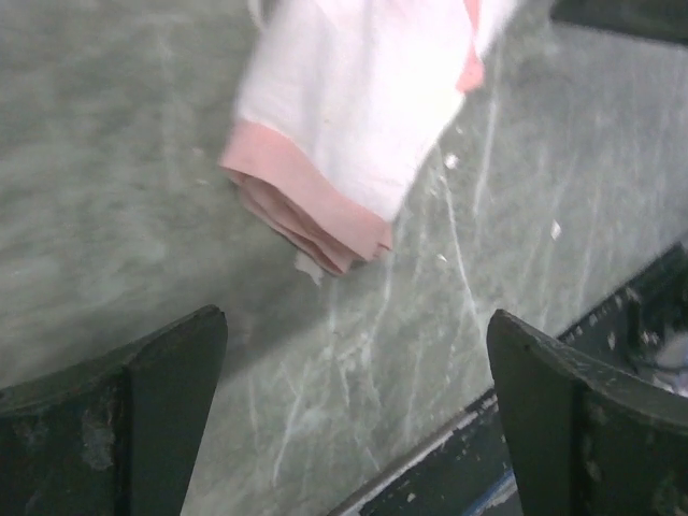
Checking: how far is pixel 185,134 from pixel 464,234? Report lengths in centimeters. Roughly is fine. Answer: About 14 centimeters.
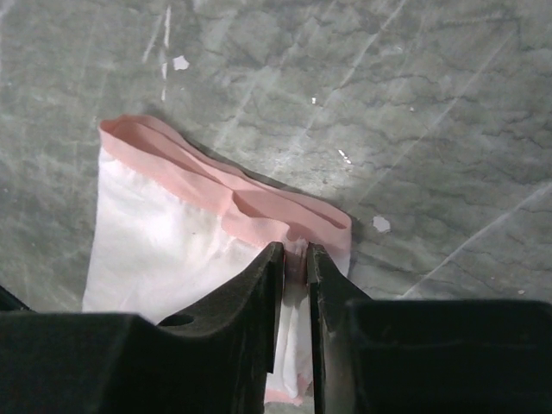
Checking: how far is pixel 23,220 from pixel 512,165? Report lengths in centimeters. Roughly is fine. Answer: About 33 centimeters.
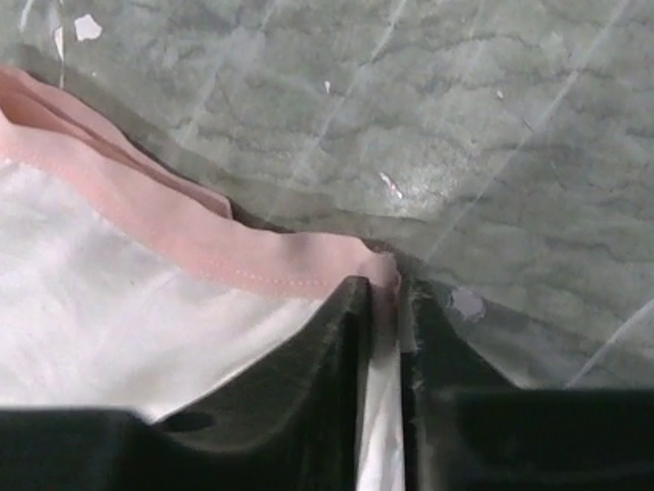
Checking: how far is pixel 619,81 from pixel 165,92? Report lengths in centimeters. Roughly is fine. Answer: About 10 centimeters.
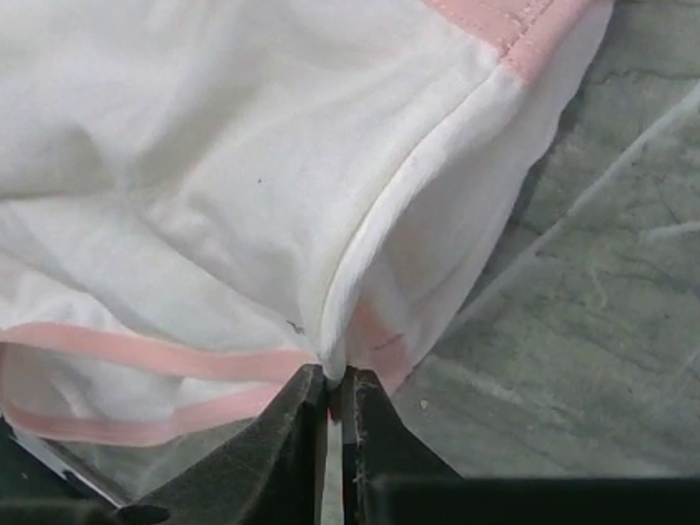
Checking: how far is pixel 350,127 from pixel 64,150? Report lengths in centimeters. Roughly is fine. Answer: About 8 centimeters.
